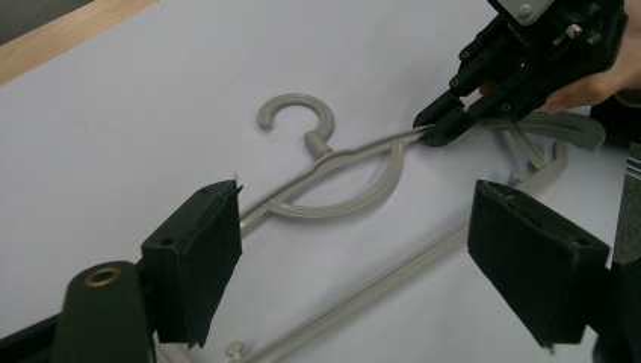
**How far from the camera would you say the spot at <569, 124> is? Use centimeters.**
27.7cm

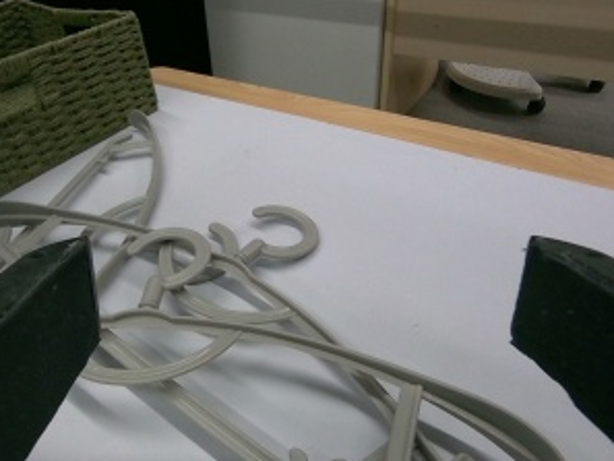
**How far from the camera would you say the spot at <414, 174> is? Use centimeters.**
42.9cm

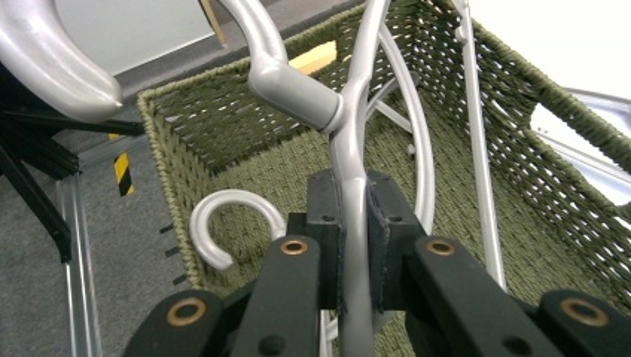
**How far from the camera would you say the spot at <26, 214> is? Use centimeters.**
109.8cm

